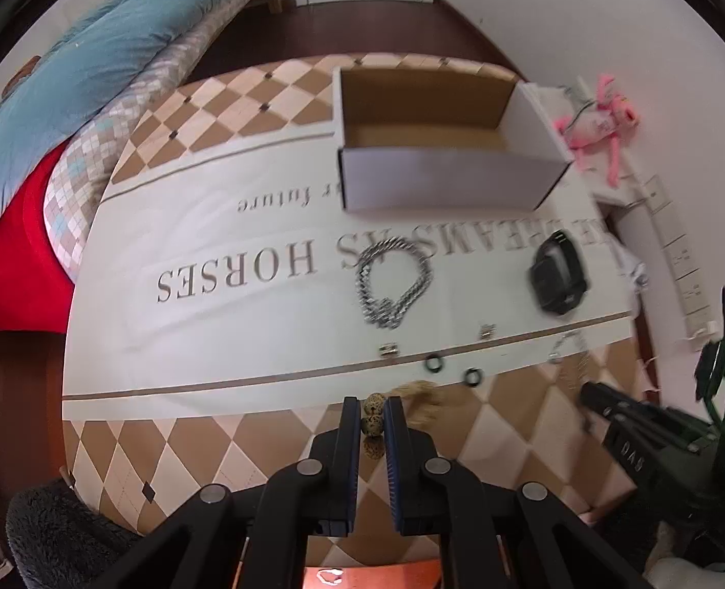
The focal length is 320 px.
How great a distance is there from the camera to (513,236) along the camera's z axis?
24.6cm

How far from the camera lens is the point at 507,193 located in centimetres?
23.3

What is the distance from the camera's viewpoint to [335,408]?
20.0cm

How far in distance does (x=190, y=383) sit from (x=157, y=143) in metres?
0.306

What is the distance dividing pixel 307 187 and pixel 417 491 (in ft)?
0.825

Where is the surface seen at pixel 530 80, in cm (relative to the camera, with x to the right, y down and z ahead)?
(66.2, -89.0, 91.9)

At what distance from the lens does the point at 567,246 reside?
9.01 inches

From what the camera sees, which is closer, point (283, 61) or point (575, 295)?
point (575, 295)

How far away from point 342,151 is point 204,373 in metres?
0.183

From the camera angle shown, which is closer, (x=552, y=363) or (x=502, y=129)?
(x=552, y=363)

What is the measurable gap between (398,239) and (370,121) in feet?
0.471

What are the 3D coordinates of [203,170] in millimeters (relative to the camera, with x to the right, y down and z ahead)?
(-163, -131, 277)

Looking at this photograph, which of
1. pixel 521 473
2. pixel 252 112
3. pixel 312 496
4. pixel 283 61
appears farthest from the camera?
pixel 283 61

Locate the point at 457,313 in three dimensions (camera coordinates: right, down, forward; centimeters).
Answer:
(6.9, 1.4, 22.2)

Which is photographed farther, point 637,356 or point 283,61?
point 283,61

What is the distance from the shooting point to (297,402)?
0.658 feet

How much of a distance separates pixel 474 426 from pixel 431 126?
0.283 m

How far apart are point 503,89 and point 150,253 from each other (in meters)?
0.375

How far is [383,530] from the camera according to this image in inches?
6.63

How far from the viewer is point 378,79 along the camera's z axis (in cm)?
24.0

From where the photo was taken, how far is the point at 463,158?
0.195 metres

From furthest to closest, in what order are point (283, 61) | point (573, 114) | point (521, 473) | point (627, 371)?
point (573, 114) > point (283, 61) > point (627, 371) > point (521, 473)

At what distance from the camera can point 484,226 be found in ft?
0.816
